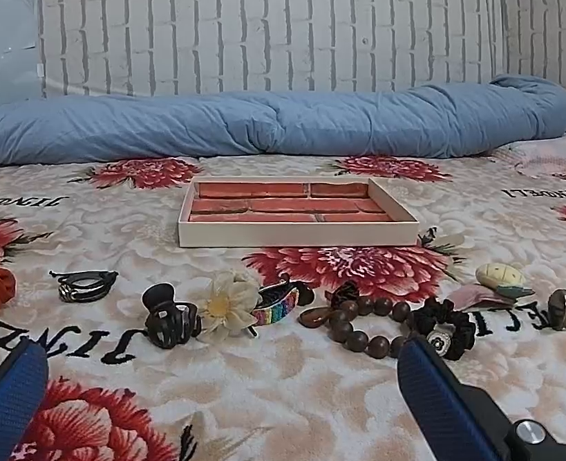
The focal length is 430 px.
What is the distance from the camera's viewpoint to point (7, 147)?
95.0 centimetres

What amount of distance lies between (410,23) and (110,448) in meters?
1.633

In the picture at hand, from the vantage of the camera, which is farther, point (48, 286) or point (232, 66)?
point (232, 66)

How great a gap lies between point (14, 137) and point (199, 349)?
36.95 inches

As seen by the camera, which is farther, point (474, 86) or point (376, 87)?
point (376, 87)

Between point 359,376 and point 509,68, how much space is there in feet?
5.515

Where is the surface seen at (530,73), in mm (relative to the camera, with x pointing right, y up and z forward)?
(988, 592, 1385)

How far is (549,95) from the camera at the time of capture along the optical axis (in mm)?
1127

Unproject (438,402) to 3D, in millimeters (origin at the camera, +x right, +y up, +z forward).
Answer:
(39, -41, 94)

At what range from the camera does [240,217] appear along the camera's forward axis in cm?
65.7

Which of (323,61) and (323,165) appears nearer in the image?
(323,165)

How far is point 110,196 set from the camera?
0.724 meters

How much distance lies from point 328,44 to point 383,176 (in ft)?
2.462

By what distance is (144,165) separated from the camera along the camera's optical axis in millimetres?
962

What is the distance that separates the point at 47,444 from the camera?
0.716 feet

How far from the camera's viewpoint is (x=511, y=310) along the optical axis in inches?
16.76

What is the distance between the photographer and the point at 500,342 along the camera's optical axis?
14.19 inches

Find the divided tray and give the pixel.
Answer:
(298, 212)
